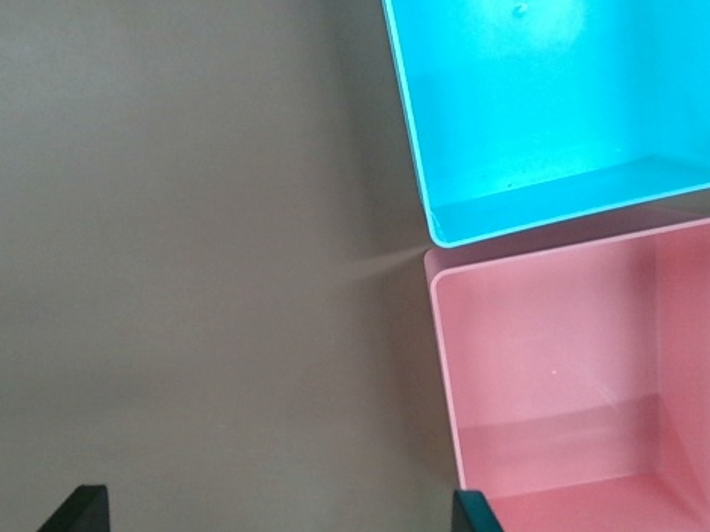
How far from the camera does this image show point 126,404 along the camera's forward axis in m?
0.60

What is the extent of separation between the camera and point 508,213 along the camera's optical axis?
0.50 m

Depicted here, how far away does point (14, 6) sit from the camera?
0.49 meters

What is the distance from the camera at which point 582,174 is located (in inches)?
21.62

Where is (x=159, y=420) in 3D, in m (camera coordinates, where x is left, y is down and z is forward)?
(0.209, 0.166, 0.607)

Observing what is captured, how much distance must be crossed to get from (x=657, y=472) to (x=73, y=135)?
2.275 ft

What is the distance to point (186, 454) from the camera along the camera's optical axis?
2.036ft

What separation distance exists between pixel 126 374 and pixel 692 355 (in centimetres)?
55.5

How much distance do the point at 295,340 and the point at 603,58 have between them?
1.256ft

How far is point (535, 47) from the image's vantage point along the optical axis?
20.51 inches

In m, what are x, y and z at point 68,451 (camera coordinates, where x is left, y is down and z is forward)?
(0.313, 0.202, 0.612)

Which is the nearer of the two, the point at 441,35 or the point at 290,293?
the point at 441,35

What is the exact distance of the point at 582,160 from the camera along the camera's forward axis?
0.55m

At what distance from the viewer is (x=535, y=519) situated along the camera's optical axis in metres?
0.62

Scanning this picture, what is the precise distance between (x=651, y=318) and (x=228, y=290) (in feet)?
1.40

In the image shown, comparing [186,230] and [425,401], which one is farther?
[425,401]

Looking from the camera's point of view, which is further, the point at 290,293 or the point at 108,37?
the point at 290,293

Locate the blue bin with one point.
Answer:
(411, 105)
